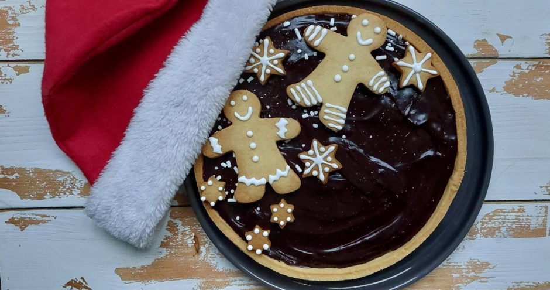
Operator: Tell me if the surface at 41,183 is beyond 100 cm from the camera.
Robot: Nope.
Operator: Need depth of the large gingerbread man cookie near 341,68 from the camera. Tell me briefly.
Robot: 46.1 cm, roughly.
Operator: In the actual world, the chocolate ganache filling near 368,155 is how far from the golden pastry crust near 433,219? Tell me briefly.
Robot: Somewhere around 8.4 cm.
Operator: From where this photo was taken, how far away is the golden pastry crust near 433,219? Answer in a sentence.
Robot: I'd estimate 47.9 cm.
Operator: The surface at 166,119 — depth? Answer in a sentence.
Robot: That's 42.3 cm.
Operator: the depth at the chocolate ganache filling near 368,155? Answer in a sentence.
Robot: It's about 47.8 cm away.
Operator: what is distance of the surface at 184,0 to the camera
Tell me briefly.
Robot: Looks like 44.1 cm.
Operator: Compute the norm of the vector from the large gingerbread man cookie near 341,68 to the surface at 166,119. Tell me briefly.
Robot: approx 16.1 cm
